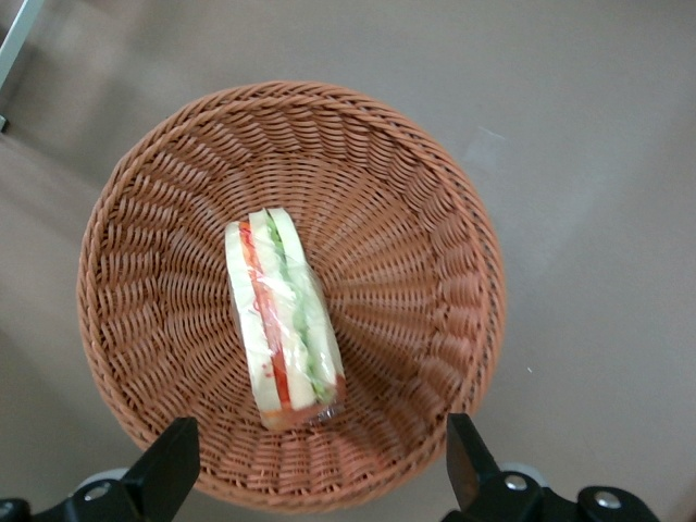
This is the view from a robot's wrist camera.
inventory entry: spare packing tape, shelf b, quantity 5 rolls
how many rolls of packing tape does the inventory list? the inventory lists 5 rolls of packing tape.
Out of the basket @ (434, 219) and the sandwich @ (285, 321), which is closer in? the sandwich
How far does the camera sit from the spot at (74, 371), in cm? 35.4 cm
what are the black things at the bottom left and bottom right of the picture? gripper fingers
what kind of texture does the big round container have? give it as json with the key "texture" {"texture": "woven"}
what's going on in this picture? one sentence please a wrapped sandwich sits in a round brown wicker basket on a grey surface, with two black gripper fingers at the bottom edge.
